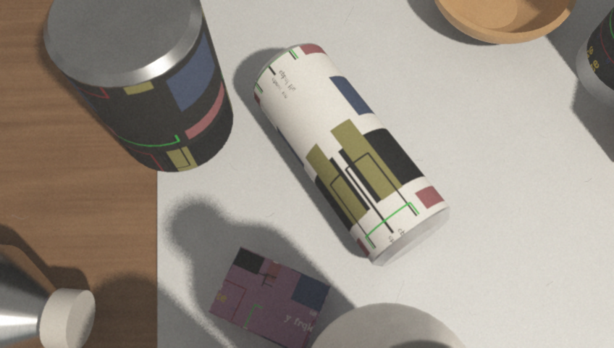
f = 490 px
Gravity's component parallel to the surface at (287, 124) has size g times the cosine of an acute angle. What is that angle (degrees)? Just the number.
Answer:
30
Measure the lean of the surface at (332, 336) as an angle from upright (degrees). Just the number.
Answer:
26
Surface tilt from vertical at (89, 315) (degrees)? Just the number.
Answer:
0
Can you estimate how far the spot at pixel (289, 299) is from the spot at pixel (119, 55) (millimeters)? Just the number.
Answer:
150
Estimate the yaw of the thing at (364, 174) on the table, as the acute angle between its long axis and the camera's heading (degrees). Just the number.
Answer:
32
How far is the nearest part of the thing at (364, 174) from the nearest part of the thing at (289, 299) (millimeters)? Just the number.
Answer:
26
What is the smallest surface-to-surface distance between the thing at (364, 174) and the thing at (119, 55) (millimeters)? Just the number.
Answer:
16
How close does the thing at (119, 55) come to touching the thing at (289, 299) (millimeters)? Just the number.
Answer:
63
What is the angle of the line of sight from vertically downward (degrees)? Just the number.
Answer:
22
